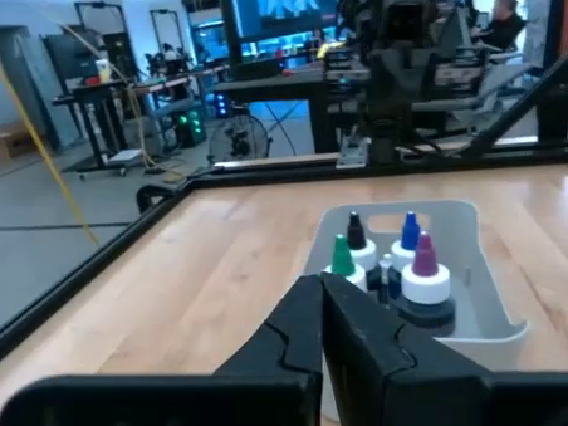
Is it more than 200 centimeters from the camera to pixel 34,176?
1. No
2. Yes
2

camera-to-pixel 32,241 minus camera-to-pixel 229,94?
1. 239 centimeters
2. 94 centimeters
3. 150 centimeters
4. 59 centimeters
3

Which object lies further away from the lens, pixel 160,357 or pixel 166,39?
1. pixel 160,357
2. pixel 166,39
2

How far does pixel 229,94 sit from pixel 160,357?
1. 104 centimeters
2. 58 centimeters
3. 184 centimeters
1

which is nearer, pixel 243,126 or pixel 562,78
1. pixel 243,126
2. pixel 562,78
2

